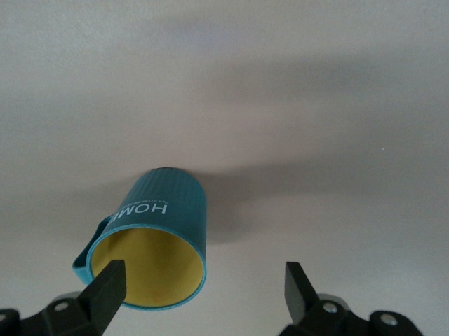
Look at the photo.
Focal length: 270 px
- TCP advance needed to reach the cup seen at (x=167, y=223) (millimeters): 22
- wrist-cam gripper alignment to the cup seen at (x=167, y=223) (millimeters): 29 to the left / 21 up
